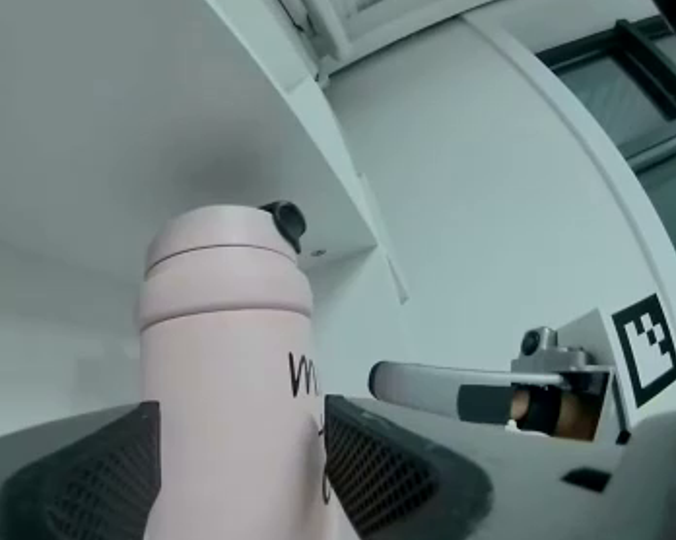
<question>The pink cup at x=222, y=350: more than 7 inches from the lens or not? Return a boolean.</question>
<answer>False</answer>
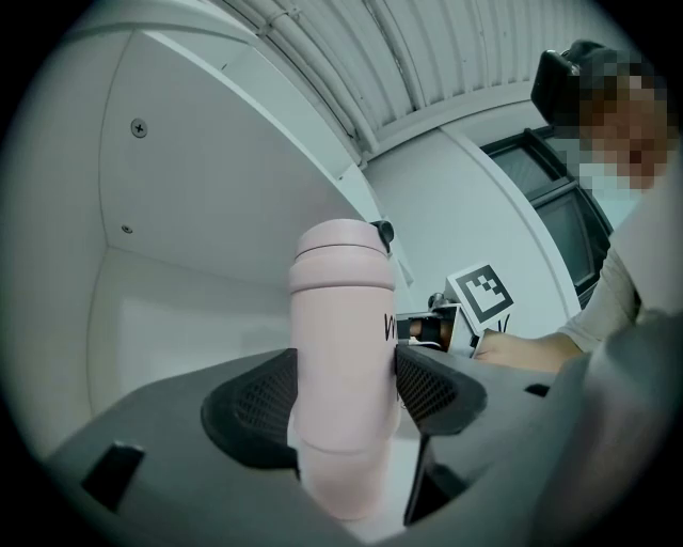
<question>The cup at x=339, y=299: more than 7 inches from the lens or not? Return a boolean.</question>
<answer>False</answer>
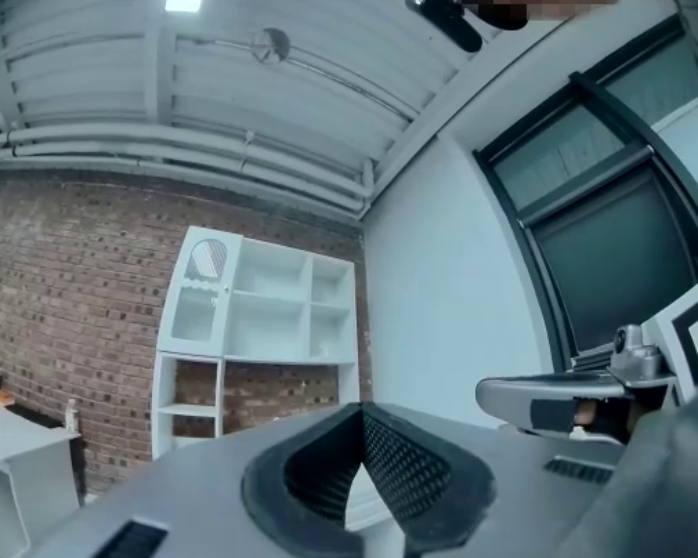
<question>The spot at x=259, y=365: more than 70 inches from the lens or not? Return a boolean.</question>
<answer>False</answer>
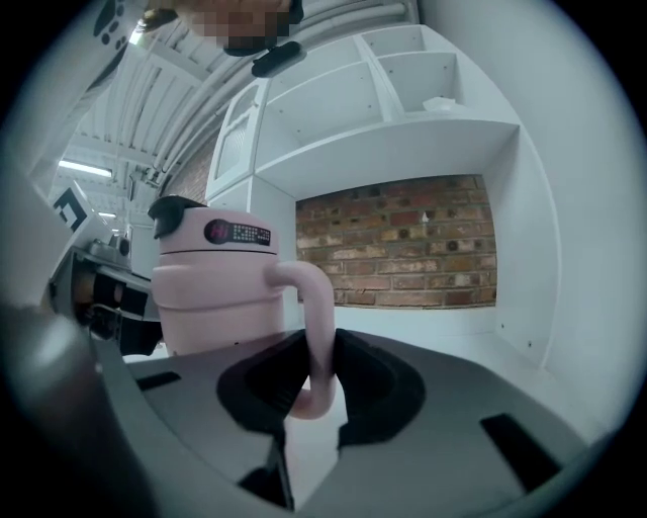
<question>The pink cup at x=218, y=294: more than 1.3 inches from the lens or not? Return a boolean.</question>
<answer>True</answer>
